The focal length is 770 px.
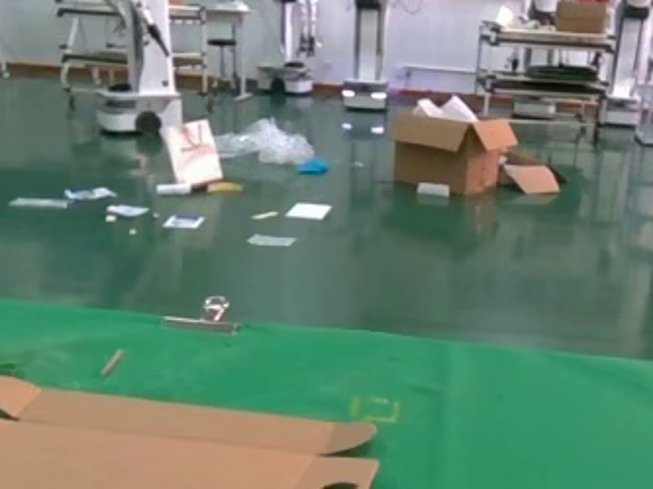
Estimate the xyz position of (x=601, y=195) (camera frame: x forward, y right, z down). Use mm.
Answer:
(4308, 1564, -282)

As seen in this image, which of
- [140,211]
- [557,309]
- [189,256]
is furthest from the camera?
[140,211]

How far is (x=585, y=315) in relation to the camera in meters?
2.780

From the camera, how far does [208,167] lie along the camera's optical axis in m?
4.136

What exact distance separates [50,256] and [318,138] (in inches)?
93.94

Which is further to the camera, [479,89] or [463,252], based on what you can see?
[479,89]

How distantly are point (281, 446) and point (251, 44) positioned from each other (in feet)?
19.419

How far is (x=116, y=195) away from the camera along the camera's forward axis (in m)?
3.956

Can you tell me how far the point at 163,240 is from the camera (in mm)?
3400

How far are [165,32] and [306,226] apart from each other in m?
1.984

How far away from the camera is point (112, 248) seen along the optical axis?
3.277 metres

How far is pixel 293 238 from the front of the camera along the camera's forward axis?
3.482 meters

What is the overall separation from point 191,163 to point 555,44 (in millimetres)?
2732

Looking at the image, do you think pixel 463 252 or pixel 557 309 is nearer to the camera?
pixel 557 309

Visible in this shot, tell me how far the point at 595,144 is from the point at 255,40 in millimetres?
2690

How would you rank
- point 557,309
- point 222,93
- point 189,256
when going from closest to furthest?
point 557,309, point 189,256, point 222,93

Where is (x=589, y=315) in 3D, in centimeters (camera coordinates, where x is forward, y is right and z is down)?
(278.1, 98.0, 26.0)

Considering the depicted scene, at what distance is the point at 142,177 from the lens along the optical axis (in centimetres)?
422.0

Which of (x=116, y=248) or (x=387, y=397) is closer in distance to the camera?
(x=387, y=397)

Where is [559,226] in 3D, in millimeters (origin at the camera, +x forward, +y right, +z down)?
(3763, 1159, -89)

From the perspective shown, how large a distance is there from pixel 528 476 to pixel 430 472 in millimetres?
71

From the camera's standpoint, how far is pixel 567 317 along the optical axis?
2.762 meters

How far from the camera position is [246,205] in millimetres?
3879
